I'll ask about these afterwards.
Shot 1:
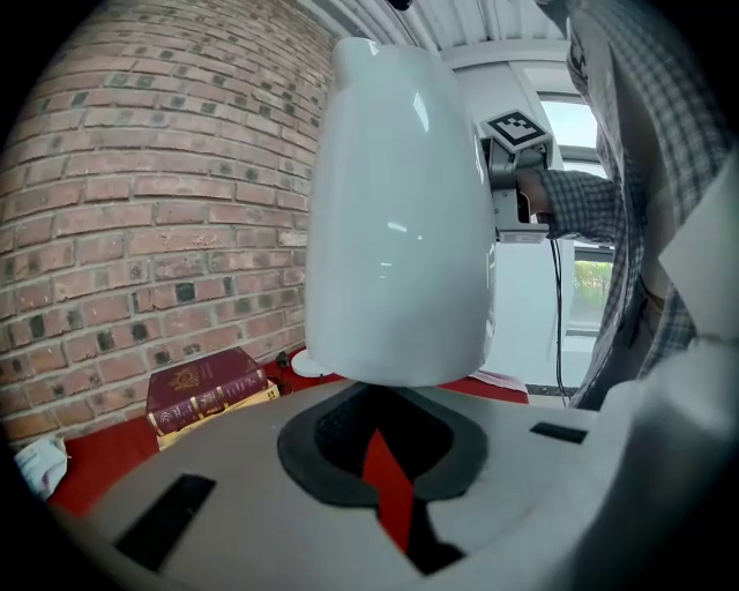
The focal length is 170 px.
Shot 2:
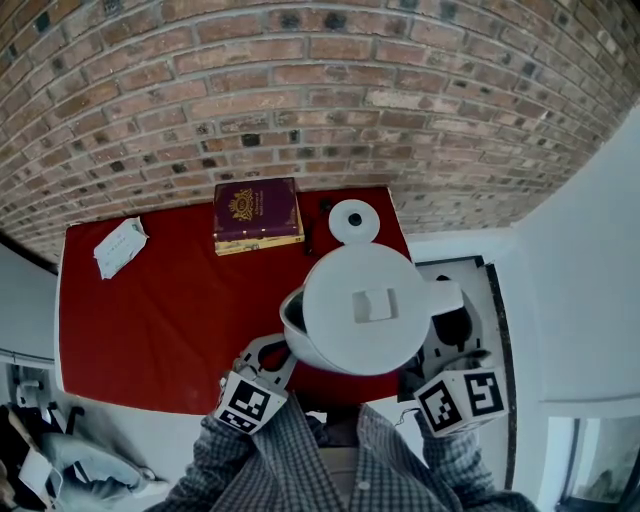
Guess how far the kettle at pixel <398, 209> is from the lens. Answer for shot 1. Around 7.2 centimetres
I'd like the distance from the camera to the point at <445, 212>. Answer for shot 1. Around 7.2 centimetres
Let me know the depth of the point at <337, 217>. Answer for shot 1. Around 8.0 centimetres
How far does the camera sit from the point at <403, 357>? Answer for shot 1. Around 8.0 centimetres
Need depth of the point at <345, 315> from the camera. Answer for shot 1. Around 8.2 centimetres
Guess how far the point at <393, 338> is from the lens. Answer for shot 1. Around 7.9 centimetres
